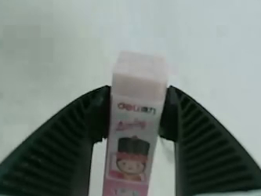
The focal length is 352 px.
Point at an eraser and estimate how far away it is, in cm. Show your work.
Location: (134, 136)
Edges: (108, 131), (157, 137)
Apparent span = sqrt((157 - 108)^2 + (137 - 131)^2) = 49 px
Physical span ≈ 1.8 cm
Distance from the camera = focal length * physical span / apparent span = 352 * 1.8 / 49 = 12.9 cm
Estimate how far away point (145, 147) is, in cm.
13.0
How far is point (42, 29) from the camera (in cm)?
21.9
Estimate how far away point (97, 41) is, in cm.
22.0
